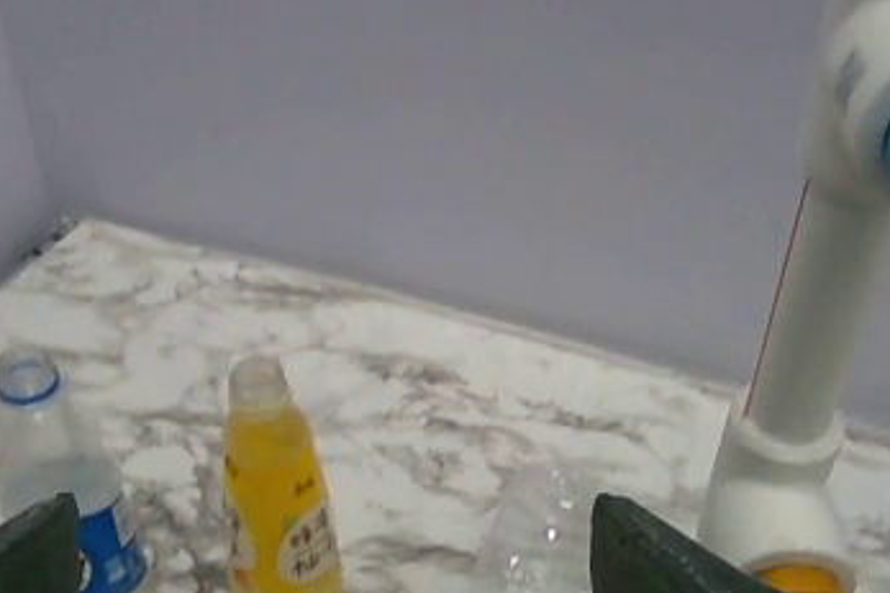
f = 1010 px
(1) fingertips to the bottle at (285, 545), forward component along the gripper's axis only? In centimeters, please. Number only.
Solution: 20.3
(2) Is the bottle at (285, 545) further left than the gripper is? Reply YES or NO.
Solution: YES.
